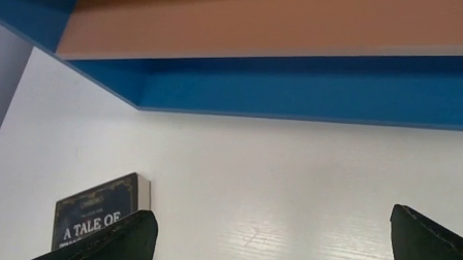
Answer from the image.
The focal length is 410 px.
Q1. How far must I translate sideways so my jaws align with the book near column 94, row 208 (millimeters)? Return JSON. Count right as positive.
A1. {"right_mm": -234}

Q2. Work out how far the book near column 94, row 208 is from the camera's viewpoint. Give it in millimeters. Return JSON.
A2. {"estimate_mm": 510}

